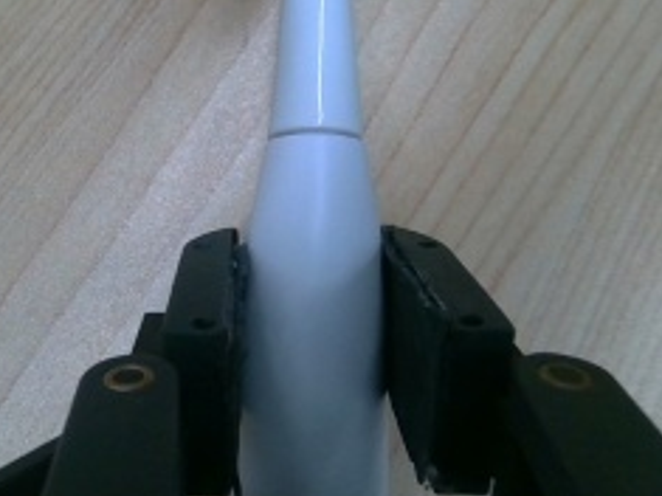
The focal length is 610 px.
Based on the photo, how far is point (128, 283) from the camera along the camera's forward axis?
0.11 metres

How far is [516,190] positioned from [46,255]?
0.296 feet

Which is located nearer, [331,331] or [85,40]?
[331,331]

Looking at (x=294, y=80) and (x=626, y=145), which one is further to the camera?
(x=626, y=145)

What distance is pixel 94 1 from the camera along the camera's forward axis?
0.372 feet

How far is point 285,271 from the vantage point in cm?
8.9

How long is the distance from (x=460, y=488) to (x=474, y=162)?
6.3cm

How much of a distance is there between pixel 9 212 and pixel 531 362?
0.09 metres

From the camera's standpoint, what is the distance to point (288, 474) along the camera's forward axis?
0.281 feet

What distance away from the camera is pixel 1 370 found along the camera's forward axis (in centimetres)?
10.6

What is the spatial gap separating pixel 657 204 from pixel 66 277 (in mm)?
114

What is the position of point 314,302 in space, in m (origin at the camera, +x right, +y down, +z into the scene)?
(-0.003, 0.008, 0.089)

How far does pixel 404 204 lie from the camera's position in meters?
0.12

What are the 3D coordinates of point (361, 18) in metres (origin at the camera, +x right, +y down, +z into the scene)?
(0.006, -0.045, 0.121)

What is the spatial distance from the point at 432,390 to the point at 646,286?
2.61 inches

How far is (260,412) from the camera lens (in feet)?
0.29

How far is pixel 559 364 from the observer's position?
7.7 centimetres

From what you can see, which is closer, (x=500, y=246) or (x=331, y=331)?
(x=331, y=331)

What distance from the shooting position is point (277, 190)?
0.09m

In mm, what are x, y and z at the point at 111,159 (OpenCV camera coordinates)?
(-42, -17, 112)

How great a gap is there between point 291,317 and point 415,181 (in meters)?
0.04
